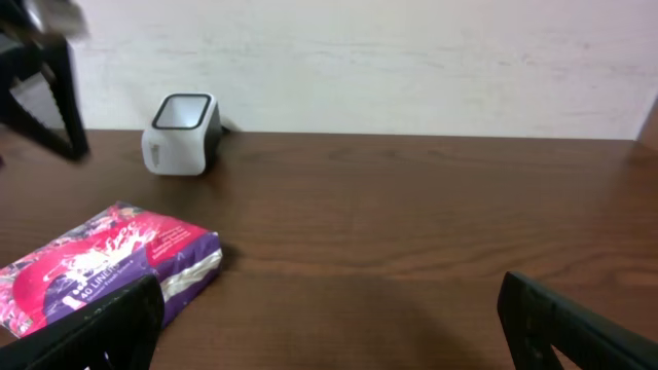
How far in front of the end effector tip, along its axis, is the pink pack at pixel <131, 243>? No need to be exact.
About 0.15 m, forward only.

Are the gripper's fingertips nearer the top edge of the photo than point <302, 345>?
Yes.

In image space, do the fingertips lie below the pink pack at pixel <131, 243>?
Yes.

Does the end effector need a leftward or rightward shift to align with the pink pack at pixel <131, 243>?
Left, that's it.

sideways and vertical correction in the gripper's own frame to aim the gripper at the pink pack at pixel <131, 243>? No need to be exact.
Move the gripper 0.16 m to the left and 0.08 m down.

